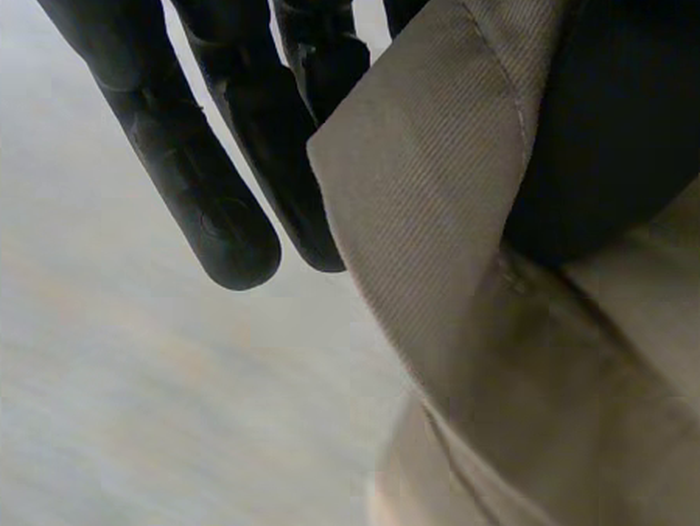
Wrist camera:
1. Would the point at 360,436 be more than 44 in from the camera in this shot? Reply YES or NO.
NO
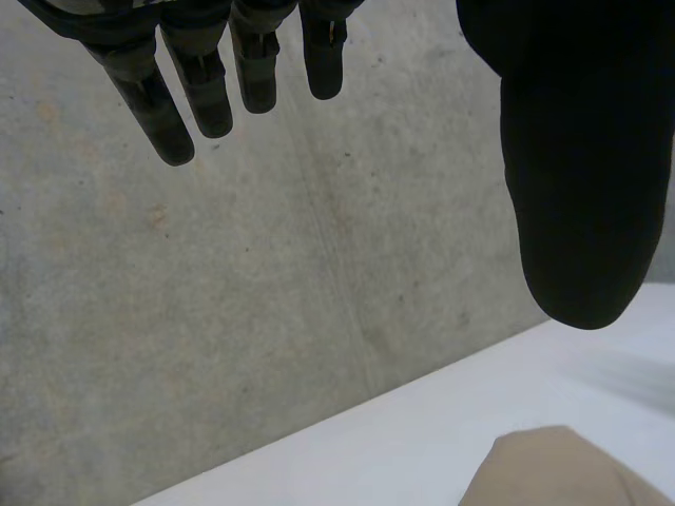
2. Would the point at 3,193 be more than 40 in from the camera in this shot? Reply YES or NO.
NO
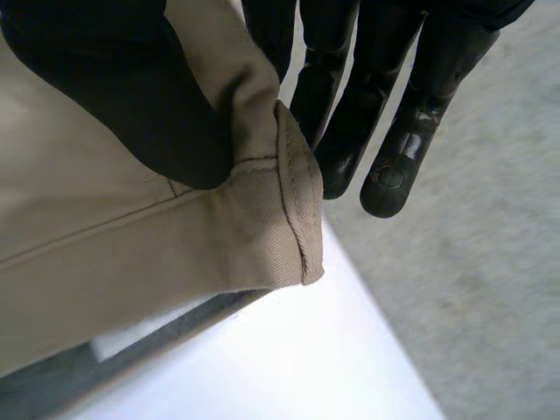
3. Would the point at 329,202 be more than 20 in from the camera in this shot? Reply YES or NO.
YES
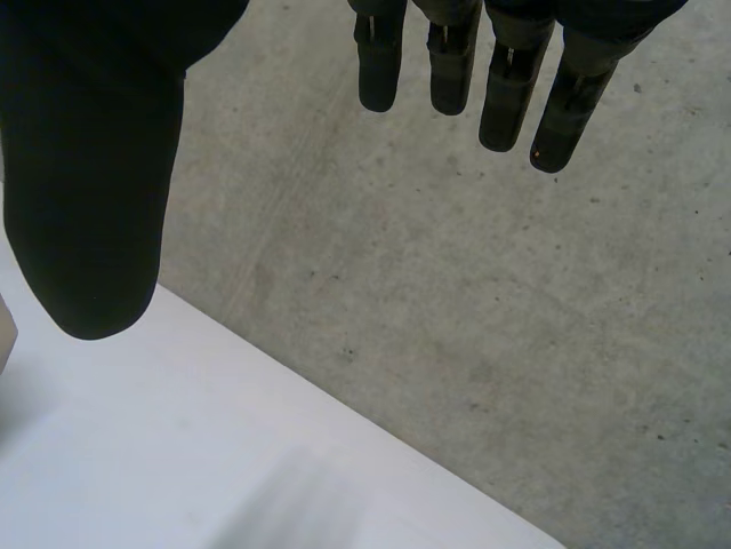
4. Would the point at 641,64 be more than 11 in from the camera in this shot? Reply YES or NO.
YES
